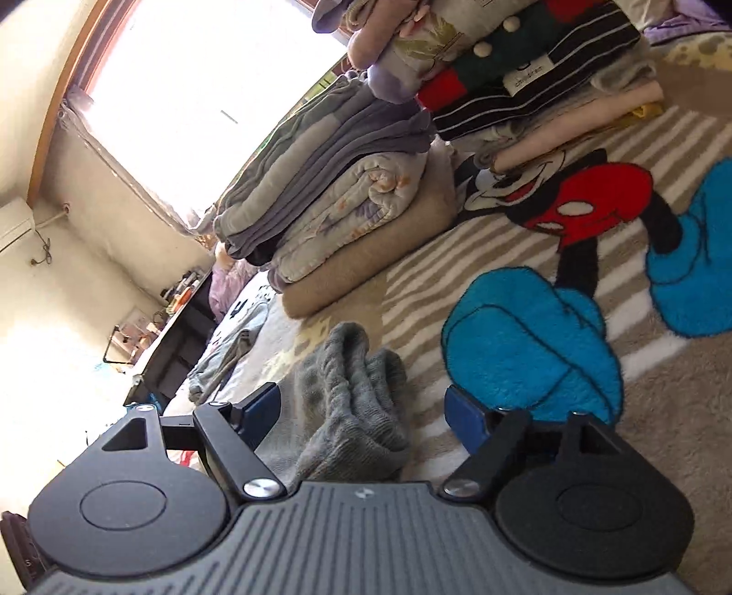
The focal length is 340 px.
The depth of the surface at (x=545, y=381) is 0.12 metres.
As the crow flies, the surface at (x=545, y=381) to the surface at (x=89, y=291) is 2.63 metres.
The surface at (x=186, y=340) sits 2.30 metres from the camera.
